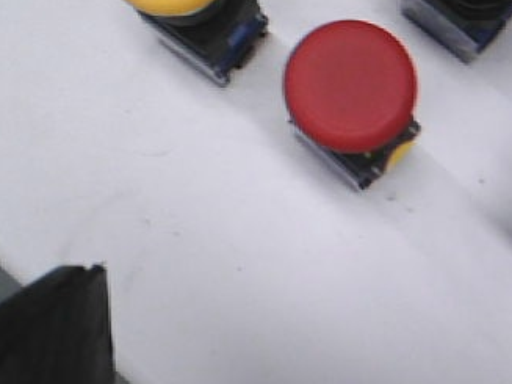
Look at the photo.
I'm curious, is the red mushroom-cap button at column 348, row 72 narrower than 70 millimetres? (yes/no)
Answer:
yes
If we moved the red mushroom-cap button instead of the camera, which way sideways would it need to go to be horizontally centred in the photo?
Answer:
left
